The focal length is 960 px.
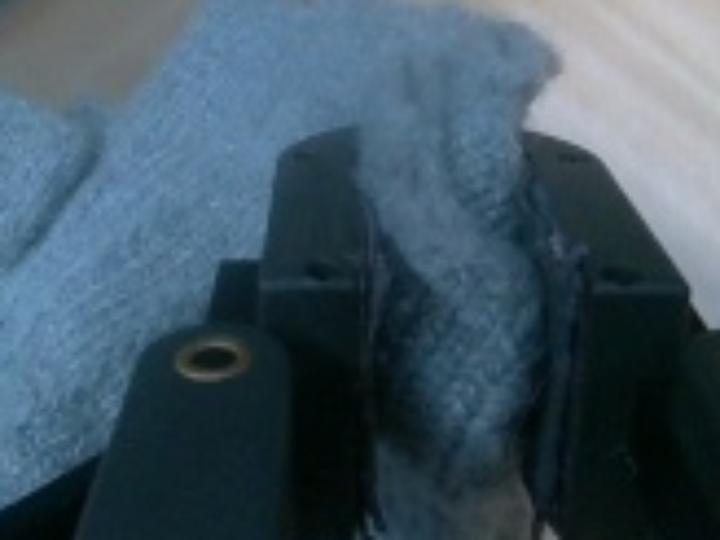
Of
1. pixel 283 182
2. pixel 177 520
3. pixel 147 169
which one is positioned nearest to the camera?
pixel 177 520

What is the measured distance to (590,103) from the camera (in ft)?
0.79

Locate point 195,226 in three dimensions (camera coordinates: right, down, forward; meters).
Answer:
(-0.018, -0.005, 0.106)

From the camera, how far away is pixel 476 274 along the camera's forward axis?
90mm

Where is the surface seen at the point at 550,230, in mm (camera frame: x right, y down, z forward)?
(17, -4, 85)

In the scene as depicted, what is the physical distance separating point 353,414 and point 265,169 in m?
0.04

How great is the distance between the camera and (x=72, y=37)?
8.24 inches

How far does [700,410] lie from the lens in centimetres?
6.8

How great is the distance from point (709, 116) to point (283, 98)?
0.15 meters

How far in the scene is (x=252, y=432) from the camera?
0.210ft

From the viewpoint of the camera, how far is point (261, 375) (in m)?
0.07

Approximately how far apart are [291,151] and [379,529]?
0.04m

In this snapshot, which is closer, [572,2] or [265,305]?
[265,305]

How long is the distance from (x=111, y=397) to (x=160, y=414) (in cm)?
3.7

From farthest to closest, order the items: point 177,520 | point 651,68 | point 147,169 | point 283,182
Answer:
point 651,68
point 147,169
point 283,182
point 177,520

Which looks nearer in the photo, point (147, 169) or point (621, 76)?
point (147, 169)

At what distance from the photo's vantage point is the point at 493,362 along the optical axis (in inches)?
3.42

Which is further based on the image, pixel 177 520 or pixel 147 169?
pixel 147 169

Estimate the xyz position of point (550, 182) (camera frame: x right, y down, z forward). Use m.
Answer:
(0.018, -0.009, 0.091)

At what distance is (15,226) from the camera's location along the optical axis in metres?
0.12

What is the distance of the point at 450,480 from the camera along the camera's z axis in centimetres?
8.7

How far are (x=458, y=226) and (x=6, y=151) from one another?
0.06m
